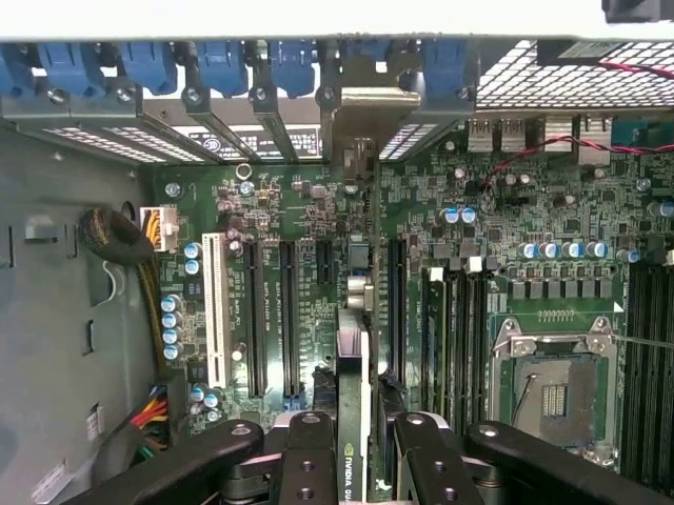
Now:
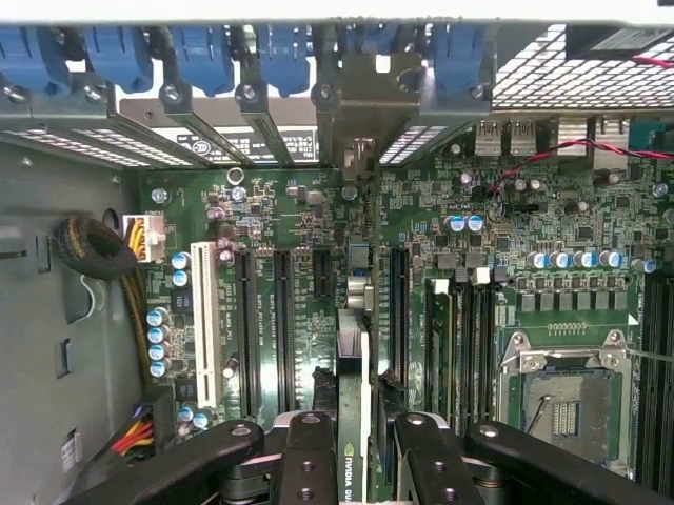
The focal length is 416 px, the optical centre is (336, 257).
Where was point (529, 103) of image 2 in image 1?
[517, 103]
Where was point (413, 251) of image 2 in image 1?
[410, 242]
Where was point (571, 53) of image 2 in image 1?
[542, 60]
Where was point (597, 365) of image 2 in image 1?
[584, 350]
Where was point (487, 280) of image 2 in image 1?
[479, 268]
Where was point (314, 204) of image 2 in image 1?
[317, 198]
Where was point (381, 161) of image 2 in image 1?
[381, 157]
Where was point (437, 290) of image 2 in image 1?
[432, 278]
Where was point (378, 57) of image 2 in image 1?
[377, 61]
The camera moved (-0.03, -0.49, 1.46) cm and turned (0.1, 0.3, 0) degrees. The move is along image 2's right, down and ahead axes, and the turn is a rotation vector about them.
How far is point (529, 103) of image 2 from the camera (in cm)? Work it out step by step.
In image 1: (517, 103)
Lens distortion: small
Without the rotation = (517, 103) rotated by (-0.1, -0.3, 0) degrees = (514, 104)
Shift in x = 514 - 529 = -15 px
Pixels from centre = 514 - 336 = 178 px
Depth = (focal length * move right - pixels from centre * move ahead) / shift = (416 * (-0.03) - 178 * 1.46) / (-15) = (-12.48 - 259.88) / (-15) = -272.36 / (-15) = 18.2 cm
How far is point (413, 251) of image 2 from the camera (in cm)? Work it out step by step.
In image 1: (410, 242)
Lens distortion: small
Without the rotation = (410, 242) rotated by (-0.1, -0.3, 0) degrees = (408, 243)
Shift in y = 243 - 251 = -8 px, too small to triangulate
Depth ≈ 22.4 cm
